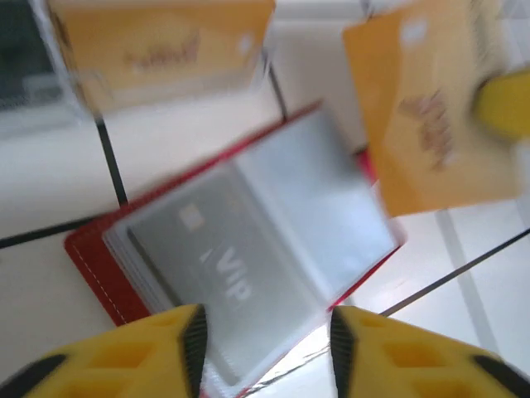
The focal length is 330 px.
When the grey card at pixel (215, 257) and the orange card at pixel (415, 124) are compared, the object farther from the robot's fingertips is the orange card.
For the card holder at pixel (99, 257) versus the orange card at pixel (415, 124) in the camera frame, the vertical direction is down.
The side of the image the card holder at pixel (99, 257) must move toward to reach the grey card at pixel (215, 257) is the right.
